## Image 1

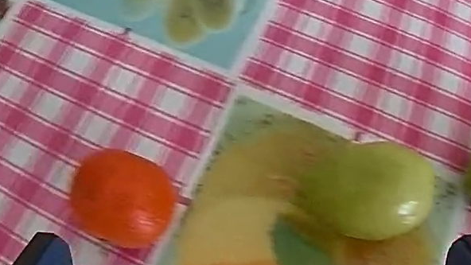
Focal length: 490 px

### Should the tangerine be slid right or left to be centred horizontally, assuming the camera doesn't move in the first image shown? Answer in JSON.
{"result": "right"}

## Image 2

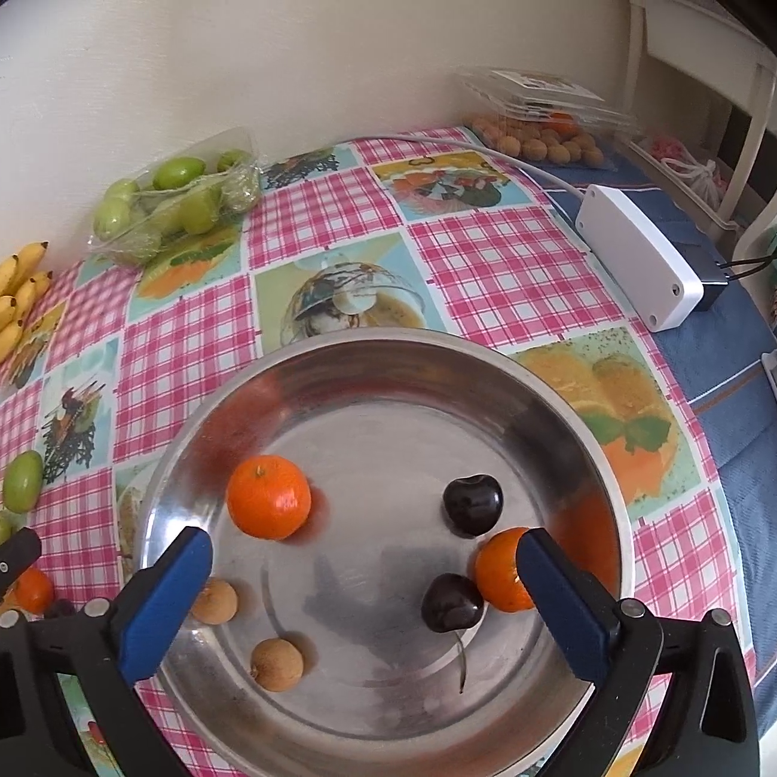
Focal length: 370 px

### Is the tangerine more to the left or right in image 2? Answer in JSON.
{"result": "left"}

